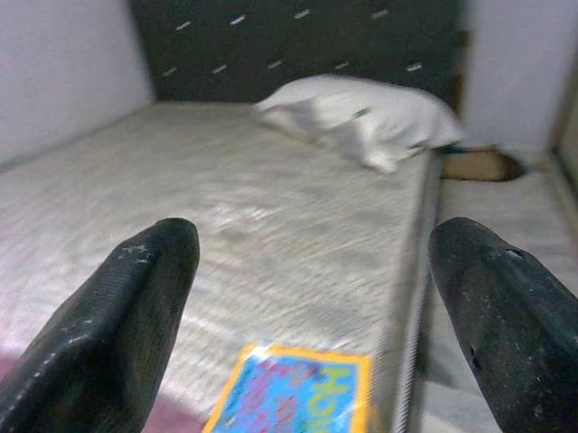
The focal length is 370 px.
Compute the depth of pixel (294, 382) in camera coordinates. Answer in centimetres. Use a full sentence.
Pixel (294, 382) has a depth from the camera of 46.4cm.

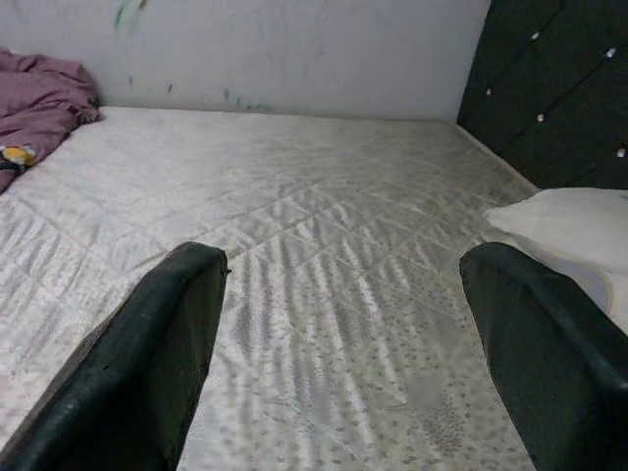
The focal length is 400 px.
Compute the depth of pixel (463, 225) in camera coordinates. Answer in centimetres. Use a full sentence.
Pixel (463, 225) has a depth from the camera of 85.9cm.

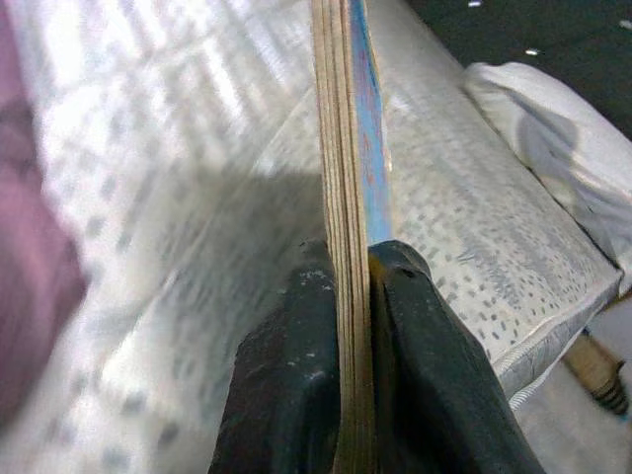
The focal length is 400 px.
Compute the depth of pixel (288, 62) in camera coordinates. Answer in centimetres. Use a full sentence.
Pixel (288, 62) has a depth from the camera of 36.5cm.

